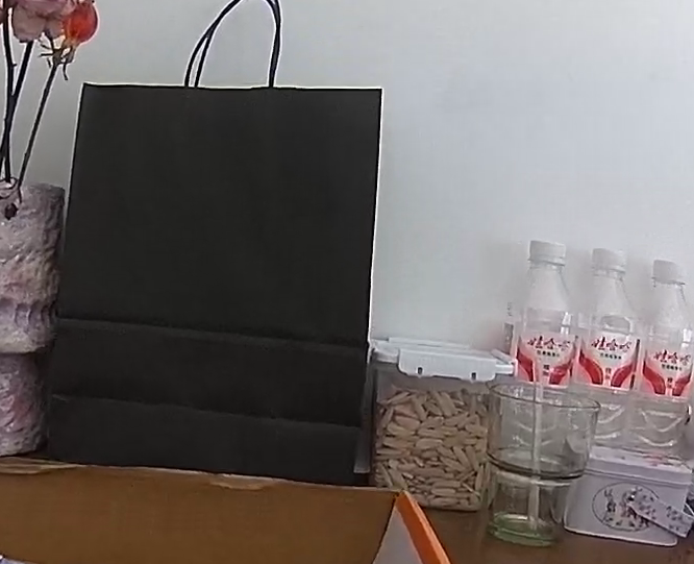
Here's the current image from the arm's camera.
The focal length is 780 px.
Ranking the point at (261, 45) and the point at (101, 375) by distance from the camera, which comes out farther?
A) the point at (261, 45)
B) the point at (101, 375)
A) the point at (261, 45)
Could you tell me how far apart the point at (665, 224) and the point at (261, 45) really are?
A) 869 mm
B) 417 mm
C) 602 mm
B) 417 mm
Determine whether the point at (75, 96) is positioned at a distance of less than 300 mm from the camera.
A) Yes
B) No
B) No
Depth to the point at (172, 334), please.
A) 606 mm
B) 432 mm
A) 606 mm
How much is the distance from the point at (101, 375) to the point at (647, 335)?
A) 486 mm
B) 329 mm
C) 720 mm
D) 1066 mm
A) 486 mm
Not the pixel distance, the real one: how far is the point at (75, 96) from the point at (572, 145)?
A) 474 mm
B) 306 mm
A) 474 mm
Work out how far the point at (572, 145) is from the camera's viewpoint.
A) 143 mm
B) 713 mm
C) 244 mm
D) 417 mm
B) 713 mm
